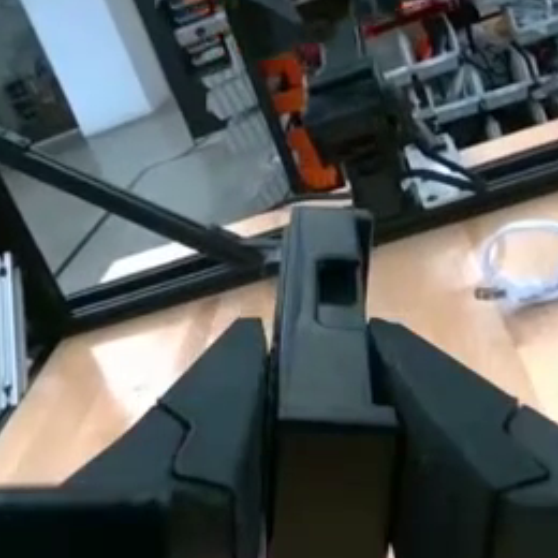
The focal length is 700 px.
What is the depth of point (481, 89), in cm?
204.6
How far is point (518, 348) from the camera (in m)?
0.420
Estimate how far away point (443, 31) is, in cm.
205.1
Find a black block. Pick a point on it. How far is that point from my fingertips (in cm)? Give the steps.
Where the fingertips would meet: pixel (310, 347), depth ≈ 10.9 cm
Black block: pixel (325, 353), depth ≈ 9.0 cm
Ahead = object depth − fingertip depth = 9.0 − 10.9 = -1.9 cm
Right of the fingertips ≈ 0.0 cm
Down from the fingertips ≈ -0.2 cm
Straight-line distance = √(ahead² + right² + down²) = √((-1.9)² + 0.0² + (-0.2)²) = 1.9 cm
